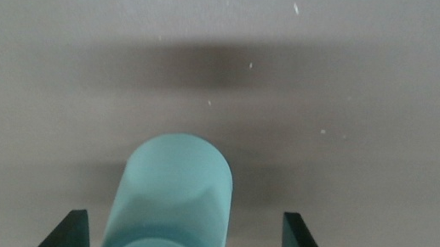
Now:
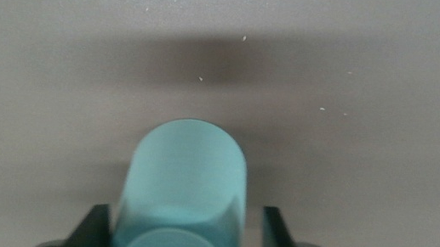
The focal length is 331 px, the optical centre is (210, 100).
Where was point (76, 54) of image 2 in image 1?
[92, 78]
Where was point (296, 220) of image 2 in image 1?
hidden
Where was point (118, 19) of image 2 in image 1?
[133, 47]
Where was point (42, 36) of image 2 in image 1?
[61, 61]
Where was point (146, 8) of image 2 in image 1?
[159, 37]
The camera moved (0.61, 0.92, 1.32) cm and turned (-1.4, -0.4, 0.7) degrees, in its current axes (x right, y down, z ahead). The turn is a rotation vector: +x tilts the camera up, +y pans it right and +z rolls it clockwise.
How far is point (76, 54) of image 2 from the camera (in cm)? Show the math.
In image 1: (92, 78)
Lens distortion: small
Corrected for the turn = (92, 78) rotated by (1.4, 0.4, -0.7) degrees = (94, 71)
Disparity in x = 94 - 76 = 18 px
Pixels from centre = 94 - 210 = -116 px
Depth = (focal length × move right - pixels from centre × move ahead) / disparity = (331 × 0.61 - (-116) × 1.32) / 18 = (201.91 - (-153.12)) / 18 = 355.03 / 18 = 19.7 cm
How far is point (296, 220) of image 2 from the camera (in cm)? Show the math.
In image 1: hidden, so can't triangulate
Depth by eye ≈ 22.3 cm
